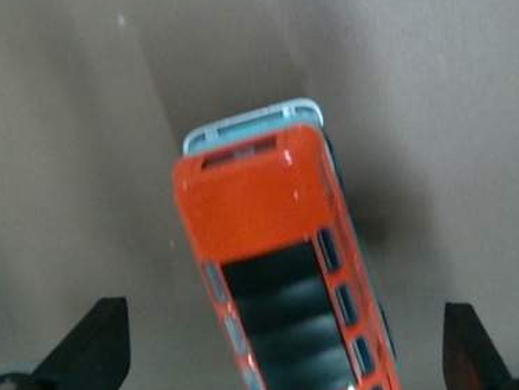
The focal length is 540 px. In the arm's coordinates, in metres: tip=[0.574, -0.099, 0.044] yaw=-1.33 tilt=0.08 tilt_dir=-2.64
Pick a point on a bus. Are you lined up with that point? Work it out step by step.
Bus: pixel (286, 286)
Spot straight below the gripper: (291, 315)
Offset right in the image ≈ -0.001 m
Offset up in the image ≈ 0.015 m
Image right, in the arm's axes = (cos(yaw), sin(yaw)) = (cos(-1.33), sin(-1.33)) = (0.238, -0.971)
Image up, in the arm's axes = (-sin(yaw), cos(yaw)) = (0.971, 0.238)
Move = offset right × image right + offset up × image up = -0.001 × (0.238, -0.971) + 0.015 × (0.971, 0.238) = (0.014, 0.005) m
New position = tip + move = (0.574, -0.099) + (0.014, 0.005) = (0.588, -0.094) m
Length of the move = √(0.014² + 0.005²) = 0.015 m
Lined up (within 0.02 m)? 0.015 < 0.02, so yes
